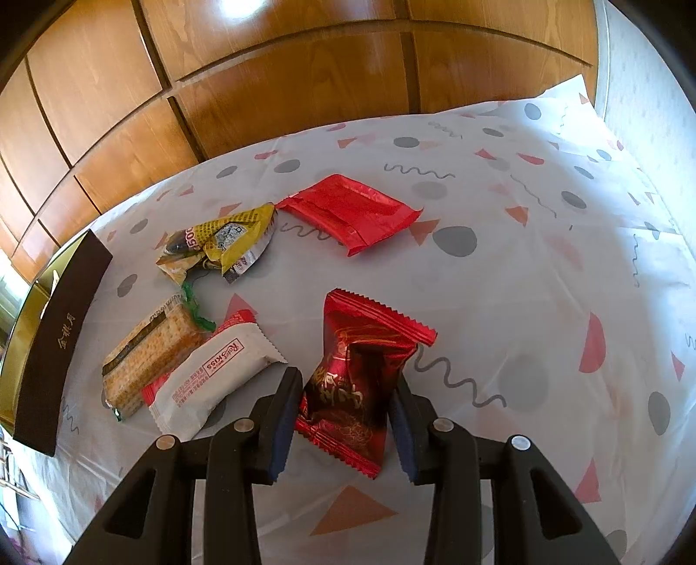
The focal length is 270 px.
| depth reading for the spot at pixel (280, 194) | 0.23m. |
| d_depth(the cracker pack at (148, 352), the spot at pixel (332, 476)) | 0.04m. |
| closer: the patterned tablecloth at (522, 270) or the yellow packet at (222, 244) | The patterned tablecloth. |
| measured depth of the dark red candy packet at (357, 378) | 0.10m. |
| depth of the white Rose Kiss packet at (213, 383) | 0.12m. |
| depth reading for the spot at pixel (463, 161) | 0.22m. |
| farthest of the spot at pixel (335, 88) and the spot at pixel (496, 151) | The spot at pixel (335, 88). |
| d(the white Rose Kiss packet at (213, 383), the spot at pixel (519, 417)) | 0.15m. |
